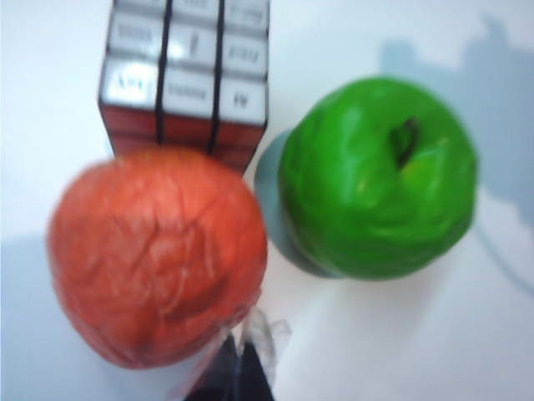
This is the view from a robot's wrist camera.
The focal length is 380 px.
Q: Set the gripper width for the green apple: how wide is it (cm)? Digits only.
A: 7.5
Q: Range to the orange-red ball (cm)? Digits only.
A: 10.5
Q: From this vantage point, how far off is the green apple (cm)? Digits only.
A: 12.8
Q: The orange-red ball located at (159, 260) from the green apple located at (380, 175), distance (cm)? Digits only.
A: 7.6
